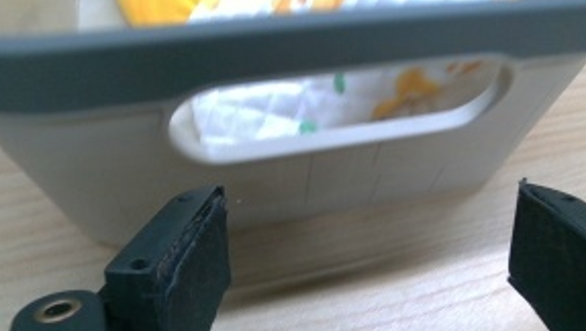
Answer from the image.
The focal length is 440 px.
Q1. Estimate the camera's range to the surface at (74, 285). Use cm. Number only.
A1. 14.8

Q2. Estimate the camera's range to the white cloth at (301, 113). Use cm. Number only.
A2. 15.5

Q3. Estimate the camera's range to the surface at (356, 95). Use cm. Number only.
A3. 14.5

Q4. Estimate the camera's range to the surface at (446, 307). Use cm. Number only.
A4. 14.6

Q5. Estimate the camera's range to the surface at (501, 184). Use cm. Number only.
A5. 17.8

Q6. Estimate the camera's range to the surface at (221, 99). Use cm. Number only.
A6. 16.2

